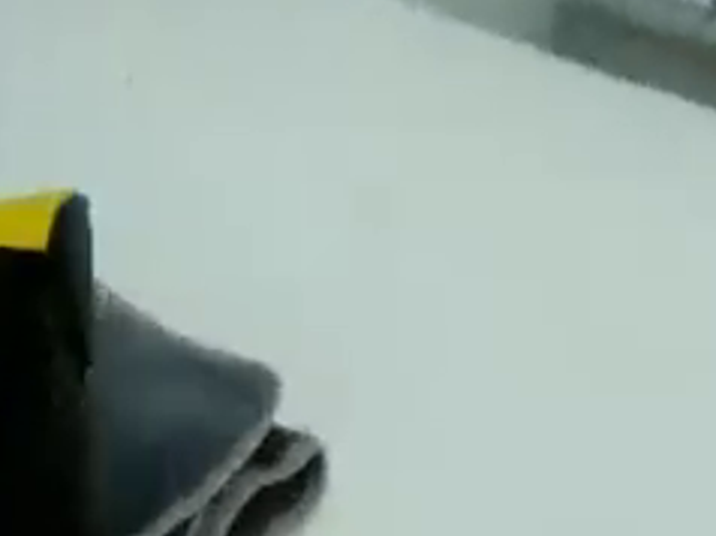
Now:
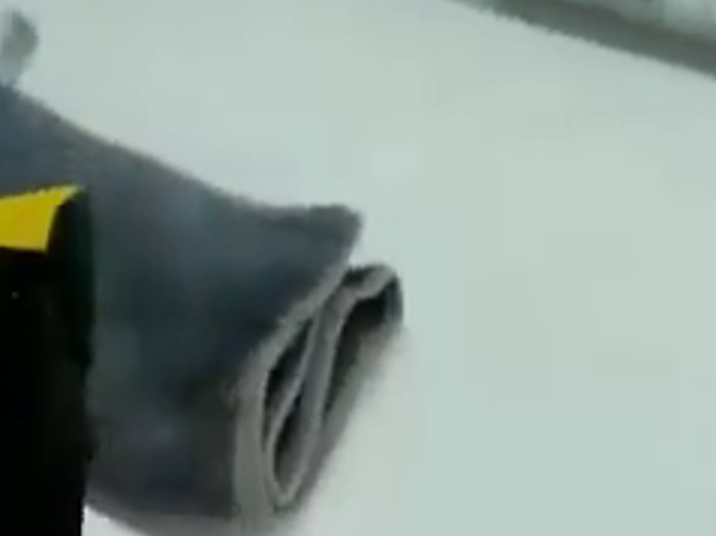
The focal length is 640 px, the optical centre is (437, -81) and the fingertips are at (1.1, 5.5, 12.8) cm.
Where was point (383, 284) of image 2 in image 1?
[303, 462]
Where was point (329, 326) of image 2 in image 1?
[219, 518]
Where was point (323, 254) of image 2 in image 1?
[238, 419]
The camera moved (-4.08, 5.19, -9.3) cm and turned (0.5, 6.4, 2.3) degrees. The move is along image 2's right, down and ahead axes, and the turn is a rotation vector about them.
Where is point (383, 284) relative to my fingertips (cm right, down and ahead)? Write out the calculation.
In image 1: (303, 462)
Lens distortion: too large to triangulate
Depth ≈ 27.1 cm
Right of the camera ≈ -2.6 cm
Down from the camera ≈ 17.5 cm
Offset = (right, down, depth) - fingertips = (-2.6, 17.5, 27.1) - (1.1, 5.5, 12.8) = (-3.7, 12.0, 14.3) cm
Is that point where the fingertips would close? no
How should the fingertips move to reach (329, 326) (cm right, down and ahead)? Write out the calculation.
In image 1: (219, 518)
Lens distortion: too large to triangulate
Depth ≈ 22.4 cm
Right of the camera ≈ -4.5 cm
Down from the camera ≈ 16.9 cm
Offset = (right, down, depth) - fingertips = (-4.5, 16.9, 22.4) - (1.1, 5.5, 12.8) = (-5.6, 11.4, 9.6) cm
Is that point where the fingertips would close? no
